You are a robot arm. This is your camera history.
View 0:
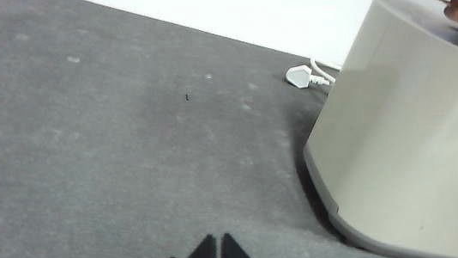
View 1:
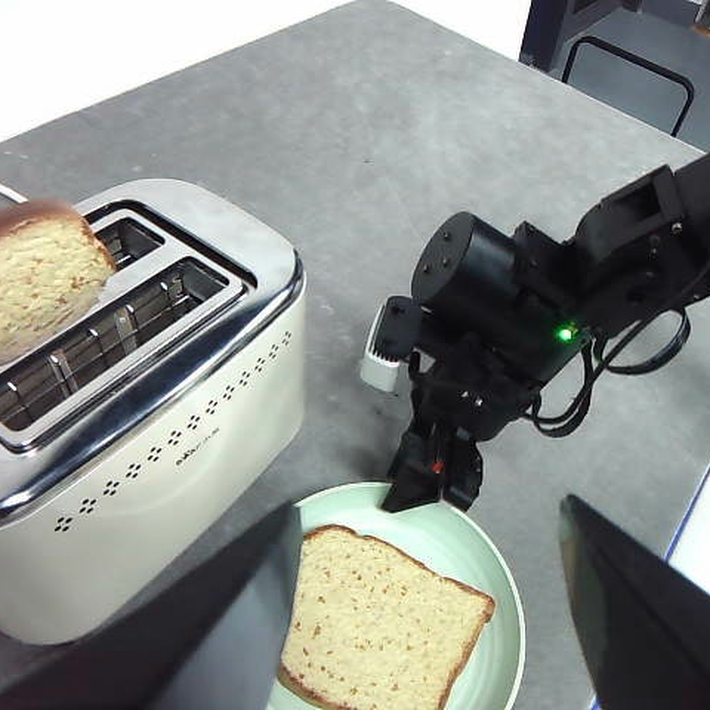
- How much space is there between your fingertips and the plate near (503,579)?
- About 0.361 m from the plate near (503,579).
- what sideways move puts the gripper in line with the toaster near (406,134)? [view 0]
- I'd say 0.126 m right.
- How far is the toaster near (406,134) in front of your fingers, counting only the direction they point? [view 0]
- The toaster near (406,134) is 0.148 m ahead.
